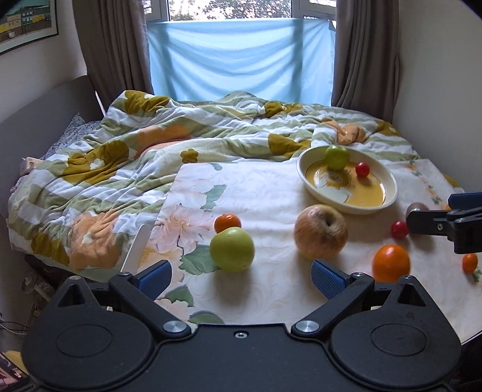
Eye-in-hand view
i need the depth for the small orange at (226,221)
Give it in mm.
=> About 295 millimeters.
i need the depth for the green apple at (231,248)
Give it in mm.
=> About 249 millimeters.
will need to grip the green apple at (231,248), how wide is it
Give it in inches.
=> Somewhere near 2.0 inches.
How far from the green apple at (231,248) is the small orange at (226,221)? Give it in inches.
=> Straight line: 2.2 inches.
